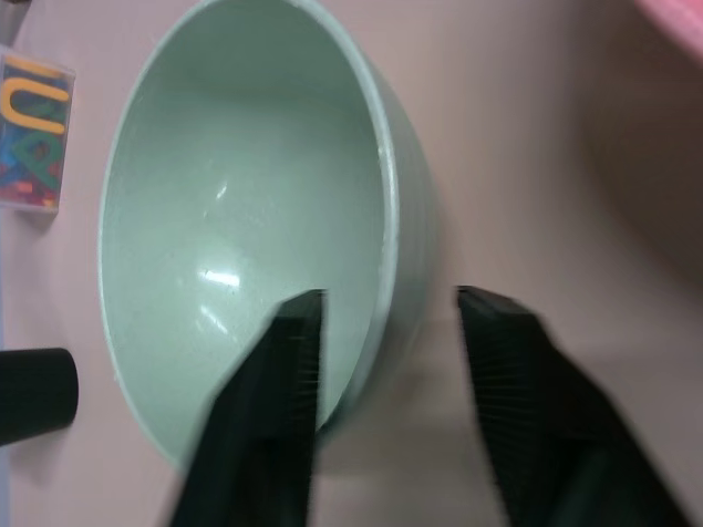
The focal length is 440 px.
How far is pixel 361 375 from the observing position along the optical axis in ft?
0.27

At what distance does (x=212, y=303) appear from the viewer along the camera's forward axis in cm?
18.2

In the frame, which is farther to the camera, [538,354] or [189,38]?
[189,38]

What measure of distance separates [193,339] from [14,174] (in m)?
0.28

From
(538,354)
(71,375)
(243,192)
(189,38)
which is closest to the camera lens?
(538,354)

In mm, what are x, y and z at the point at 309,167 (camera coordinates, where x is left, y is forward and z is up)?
(16, 166, 36)

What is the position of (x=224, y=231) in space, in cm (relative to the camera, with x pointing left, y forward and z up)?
(5.3, 18.5, 1.3)

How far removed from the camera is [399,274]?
0.08 m

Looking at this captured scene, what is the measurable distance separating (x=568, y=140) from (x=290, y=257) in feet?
0.34

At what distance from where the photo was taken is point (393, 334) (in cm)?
8.5

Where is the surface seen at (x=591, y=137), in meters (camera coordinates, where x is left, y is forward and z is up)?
(-0.059, 0.107, 0.031)

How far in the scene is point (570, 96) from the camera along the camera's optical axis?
0.361ft

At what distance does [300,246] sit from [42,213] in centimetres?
36.2

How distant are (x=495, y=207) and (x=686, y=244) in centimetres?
4.5

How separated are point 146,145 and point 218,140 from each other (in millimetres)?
27

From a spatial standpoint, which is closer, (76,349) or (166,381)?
(166,381)

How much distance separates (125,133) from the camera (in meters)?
0.16

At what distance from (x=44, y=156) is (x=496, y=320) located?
393mm

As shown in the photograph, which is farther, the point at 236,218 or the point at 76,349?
the point at 76,349

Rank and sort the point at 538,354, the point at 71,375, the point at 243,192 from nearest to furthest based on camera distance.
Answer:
the point at 538,354 → the point at 243,192 → the point at 71,375

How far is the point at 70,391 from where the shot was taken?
329 millimetres

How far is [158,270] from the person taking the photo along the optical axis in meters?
0.18

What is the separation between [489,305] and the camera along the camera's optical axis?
8.8cm
